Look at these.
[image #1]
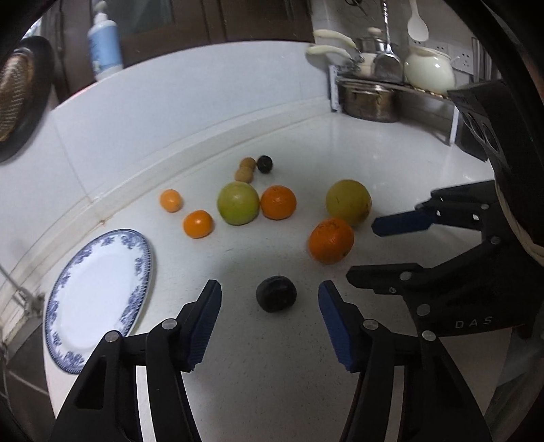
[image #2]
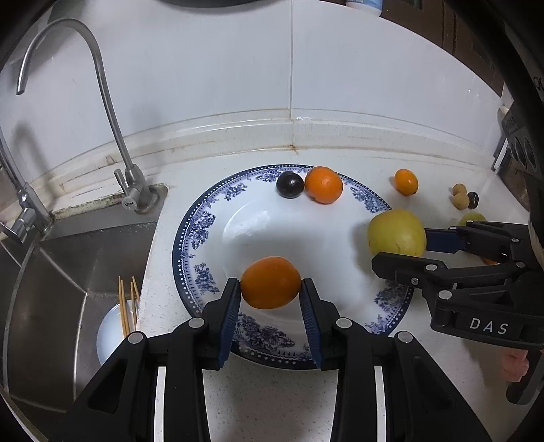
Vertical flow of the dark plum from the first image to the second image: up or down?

up

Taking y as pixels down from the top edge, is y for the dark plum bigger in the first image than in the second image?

yes

